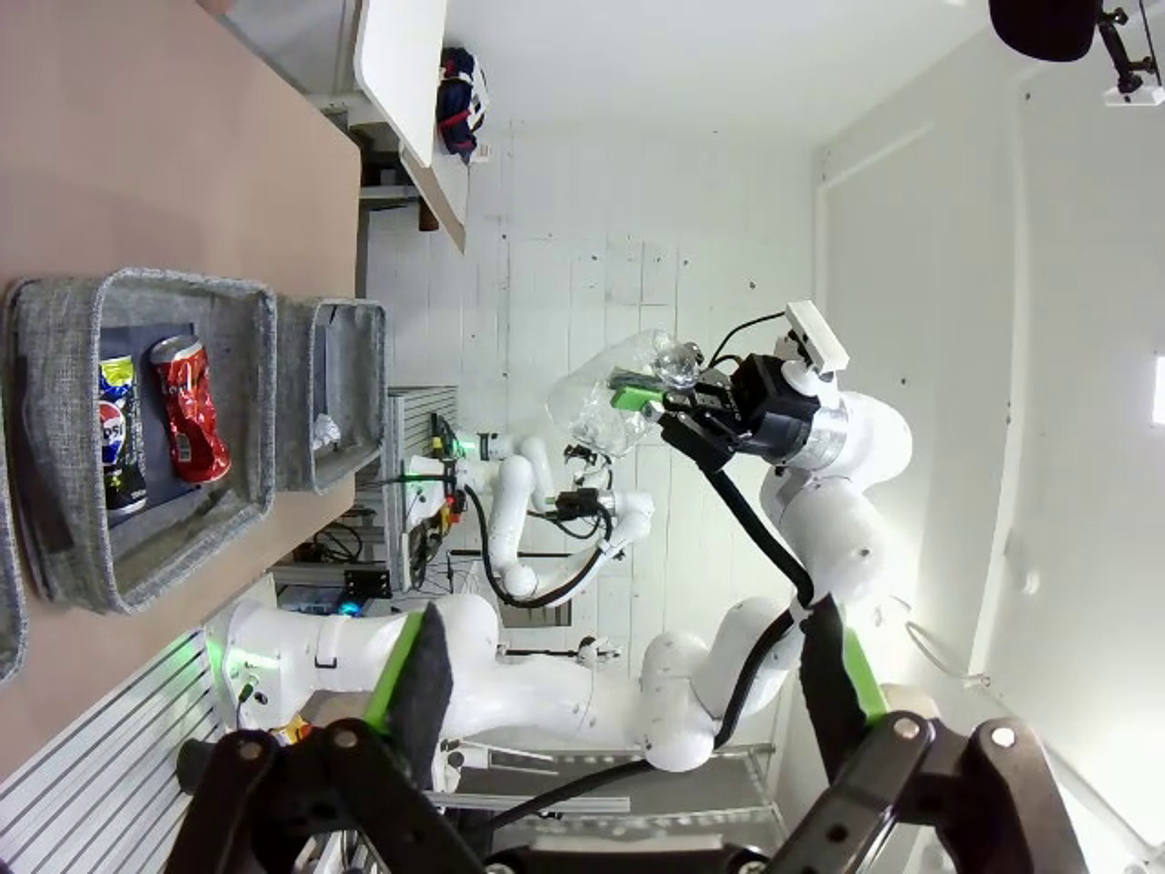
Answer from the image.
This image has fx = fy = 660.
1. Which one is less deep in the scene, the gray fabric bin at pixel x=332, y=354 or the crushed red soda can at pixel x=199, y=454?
the crushed red soda can
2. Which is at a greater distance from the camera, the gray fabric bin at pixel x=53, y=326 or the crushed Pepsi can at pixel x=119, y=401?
the crushed Pepsi can
